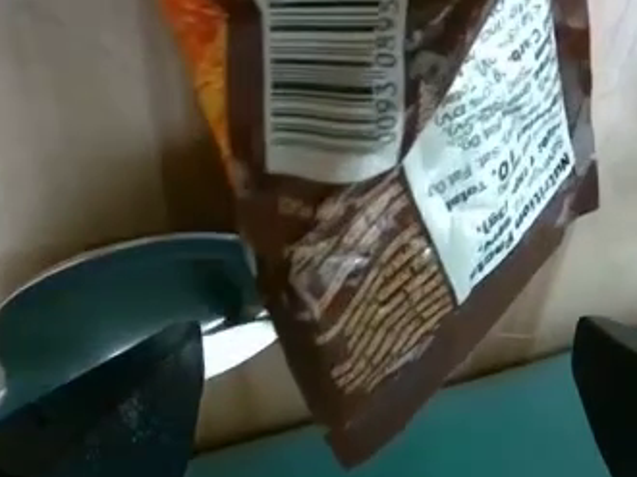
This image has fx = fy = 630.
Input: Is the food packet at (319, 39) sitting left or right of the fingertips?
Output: left
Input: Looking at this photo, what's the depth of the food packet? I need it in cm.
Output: ~7.2 centimeters
